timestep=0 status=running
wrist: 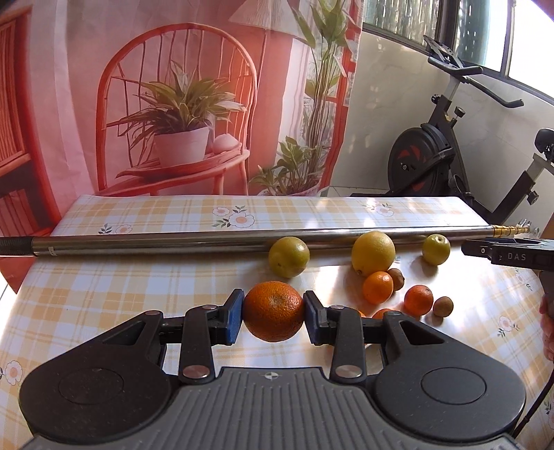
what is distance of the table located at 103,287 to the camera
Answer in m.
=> 0.251
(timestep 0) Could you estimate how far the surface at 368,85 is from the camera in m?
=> 1.180
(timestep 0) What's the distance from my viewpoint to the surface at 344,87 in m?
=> 0.834
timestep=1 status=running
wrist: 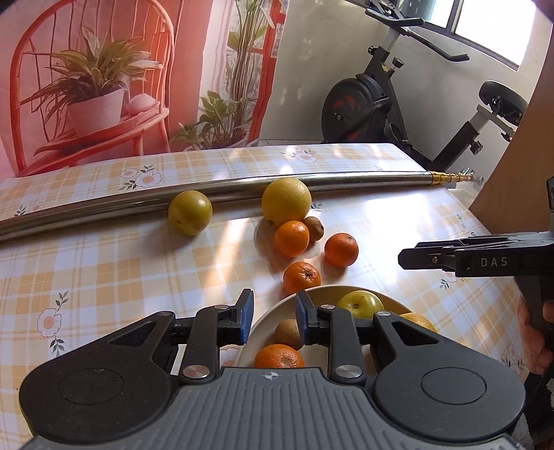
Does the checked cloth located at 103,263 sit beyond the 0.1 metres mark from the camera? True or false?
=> true
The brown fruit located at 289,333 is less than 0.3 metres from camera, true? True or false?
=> true
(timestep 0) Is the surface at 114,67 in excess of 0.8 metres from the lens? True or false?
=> false
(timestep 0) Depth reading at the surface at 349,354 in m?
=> 0.068
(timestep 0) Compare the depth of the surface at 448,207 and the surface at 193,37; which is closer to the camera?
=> surface at 193,37
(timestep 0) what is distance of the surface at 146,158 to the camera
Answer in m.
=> 0.501
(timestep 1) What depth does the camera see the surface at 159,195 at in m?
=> 0.269
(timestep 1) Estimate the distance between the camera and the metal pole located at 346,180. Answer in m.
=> 0.366
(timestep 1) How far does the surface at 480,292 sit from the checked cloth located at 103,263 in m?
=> 0.487
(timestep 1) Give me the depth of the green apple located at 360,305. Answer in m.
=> 0.195
